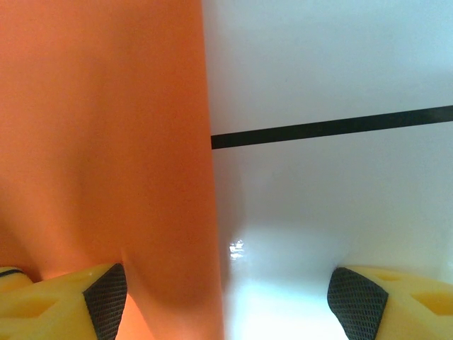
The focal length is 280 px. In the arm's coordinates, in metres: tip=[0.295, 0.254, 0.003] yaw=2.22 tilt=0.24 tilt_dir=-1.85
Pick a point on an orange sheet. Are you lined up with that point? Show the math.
Orange sheet: pixel (107, 180)
Going straight down, the gripper lands at: (232, 276)
Offset right in the image: about -0.035 m
Offset up in the image: about 0.034 m
Image right, in the arm's axes = (cos(yaw), sin(yaw)) = (cos(2.22), sin(2.22)) = (-0.605, 0.797)
Image up, in the arm's axes = (-sin(yaw), cos(yaw)) = (-0.797, -0.605)
Move = offset right * image right + offset up * image up = -0.035 * (-0.605, 0.797) + 0.034 * (-0.797, -0.605) = (-0.006, -0.048) m
Target = tip + move = (0.295, 0.254) + (-0.006, -0.048) = (0.289, 0.206) m
Distance to move = sqrt((-0.006)^2 + (-0.048)^2) = 0.048 m
Lined up (within 0.02 m)? 0.048 >= 0.02, so no
